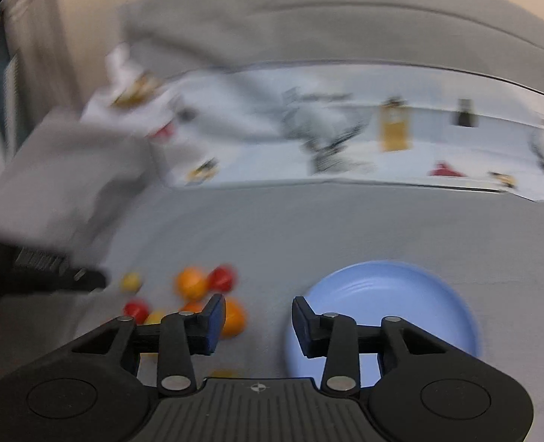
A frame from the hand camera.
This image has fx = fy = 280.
Input: Identify the one closer to the camera: the surface at 471,114 or the surface at 499,261.
Output: surface at 499,261
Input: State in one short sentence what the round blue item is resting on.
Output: The round blue item is resting on a grey surface.
Input: Work out which of the point @ 356,135 and the plate @ 412,288 is closer to the camera.
Output: plate
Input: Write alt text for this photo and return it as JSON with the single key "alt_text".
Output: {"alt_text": "Blurry view past a black gripper of a blue plate and a group of small orange, red and yellow items on a grey surface."}
Input: Please tell me the depth of the surface at 283,133 as seen from the camera. Give it in cm. Number only.
Output: 56.1
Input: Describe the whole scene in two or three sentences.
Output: A black gripper reaches in from the bottom of the view over a grey surface, with a round blue plate on the right and a cluster of small rounded red, orange and yellow items on the left. Another dark, jointed-looking object pokes in from the left edge. The background is out of focus and shows a whitish area with scattered colourful patches.
